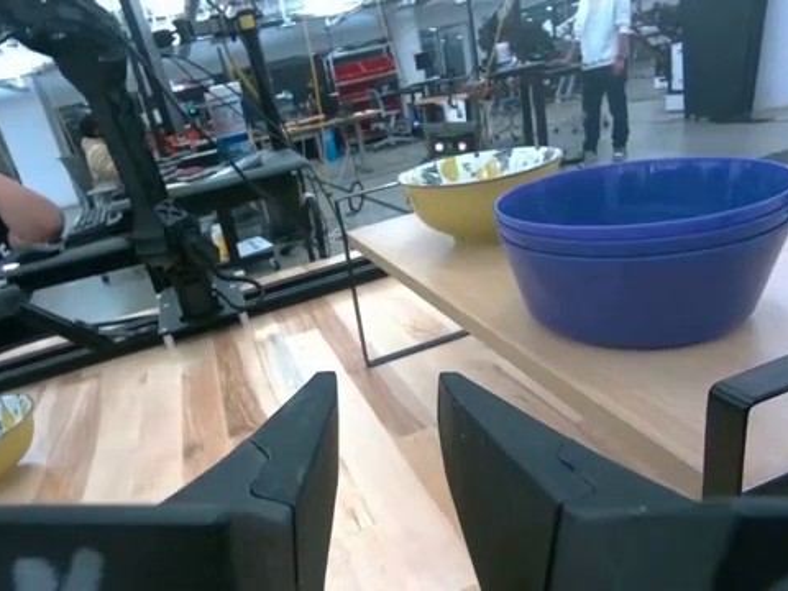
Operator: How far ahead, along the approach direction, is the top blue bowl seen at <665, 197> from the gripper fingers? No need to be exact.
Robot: 18 centimetres.
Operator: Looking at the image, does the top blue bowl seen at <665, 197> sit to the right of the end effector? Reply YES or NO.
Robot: YES.
